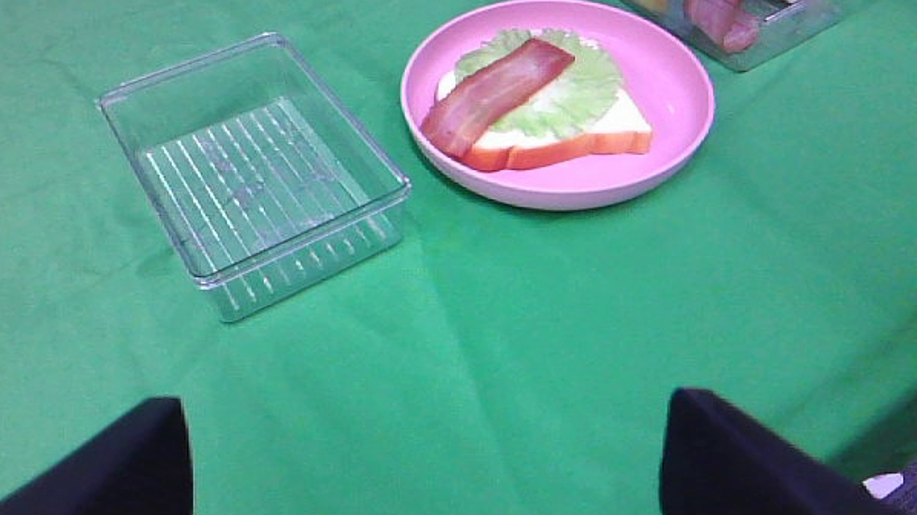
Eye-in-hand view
What about the bacon strip @ column 506, row 82, within 60 centimetres of the jaw tips?
yes
